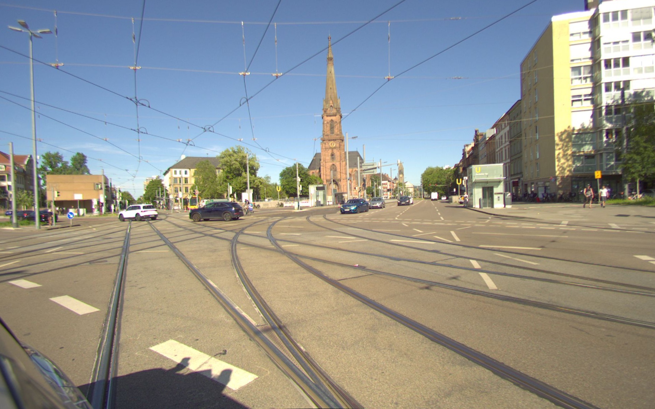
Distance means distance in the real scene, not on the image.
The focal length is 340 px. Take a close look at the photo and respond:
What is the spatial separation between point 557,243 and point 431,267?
18.0 ft

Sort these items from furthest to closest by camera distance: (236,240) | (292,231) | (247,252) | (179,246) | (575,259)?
(292,231), (236,240), (179,246), (247,252), (575,259)

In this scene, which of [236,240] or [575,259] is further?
[236,240]

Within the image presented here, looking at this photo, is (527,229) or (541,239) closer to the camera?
(541,239)

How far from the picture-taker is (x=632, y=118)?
130 ft

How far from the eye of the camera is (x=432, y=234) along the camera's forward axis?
14.3 metres

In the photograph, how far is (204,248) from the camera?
11987mm

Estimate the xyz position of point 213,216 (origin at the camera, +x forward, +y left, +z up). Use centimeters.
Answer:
(2836, 907, -104)

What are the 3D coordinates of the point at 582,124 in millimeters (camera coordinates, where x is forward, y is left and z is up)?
(42416, -32393, 9549)

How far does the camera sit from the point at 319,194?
6663cm

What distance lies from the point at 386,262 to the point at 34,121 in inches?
1141

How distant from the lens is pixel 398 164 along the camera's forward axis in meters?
46.0

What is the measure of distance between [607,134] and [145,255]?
51.9m

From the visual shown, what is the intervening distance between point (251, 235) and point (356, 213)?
17420 mm

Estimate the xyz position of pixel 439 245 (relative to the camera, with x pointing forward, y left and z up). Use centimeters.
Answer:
(1113, -384, -135)

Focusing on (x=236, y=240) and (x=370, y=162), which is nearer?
(x=236, y=240)

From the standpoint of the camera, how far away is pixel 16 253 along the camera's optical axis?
497 inches

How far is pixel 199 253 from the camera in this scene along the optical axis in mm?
11037

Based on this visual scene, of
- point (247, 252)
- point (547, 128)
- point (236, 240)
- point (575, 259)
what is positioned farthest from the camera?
point (547, 128)

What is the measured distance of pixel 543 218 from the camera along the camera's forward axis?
71.4 ft

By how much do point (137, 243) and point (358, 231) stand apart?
10058 millimetres

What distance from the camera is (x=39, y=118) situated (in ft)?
66.2

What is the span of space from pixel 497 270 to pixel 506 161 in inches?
2817
